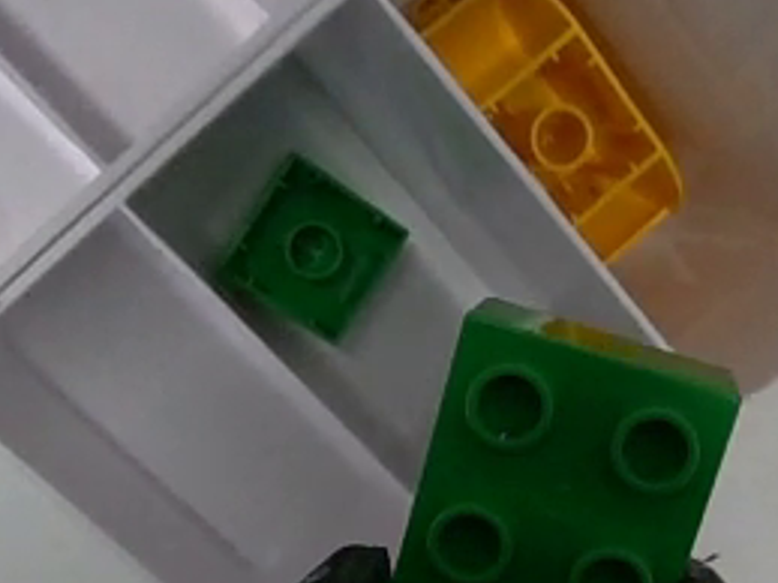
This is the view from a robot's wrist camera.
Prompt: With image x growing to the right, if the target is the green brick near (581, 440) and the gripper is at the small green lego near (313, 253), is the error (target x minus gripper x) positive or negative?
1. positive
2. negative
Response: 1

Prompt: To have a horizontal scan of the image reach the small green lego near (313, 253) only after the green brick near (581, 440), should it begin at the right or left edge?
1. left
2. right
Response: 2

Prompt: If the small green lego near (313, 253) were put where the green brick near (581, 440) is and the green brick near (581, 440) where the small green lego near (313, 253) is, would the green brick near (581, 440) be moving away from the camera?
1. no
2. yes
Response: 2

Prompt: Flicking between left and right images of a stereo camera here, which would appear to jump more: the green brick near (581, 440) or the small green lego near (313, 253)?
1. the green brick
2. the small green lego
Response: 1

